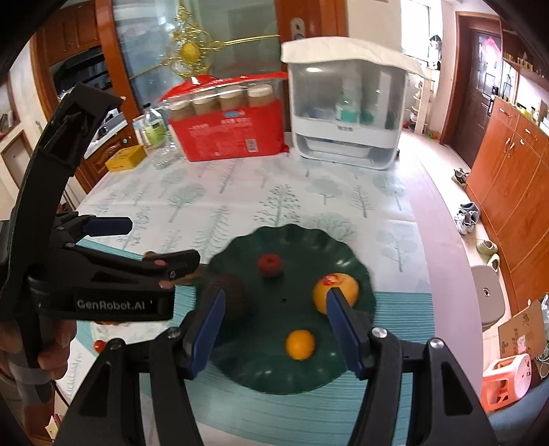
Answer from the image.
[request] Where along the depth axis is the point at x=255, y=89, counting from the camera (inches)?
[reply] Roughly 16.0 in.
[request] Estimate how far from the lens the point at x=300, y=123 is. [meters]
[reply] Roughly 0.428 m.
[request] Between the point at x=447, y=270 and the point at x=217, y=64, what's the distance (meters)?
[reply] Roughly 0.808 m.
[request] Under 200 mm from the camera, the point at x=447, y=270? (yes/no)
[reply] No.
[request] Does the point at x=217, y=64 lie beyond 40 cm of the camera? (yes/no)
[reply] Yes.
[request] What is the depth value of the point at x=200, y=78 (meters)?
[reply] Roughly 0.404 m.
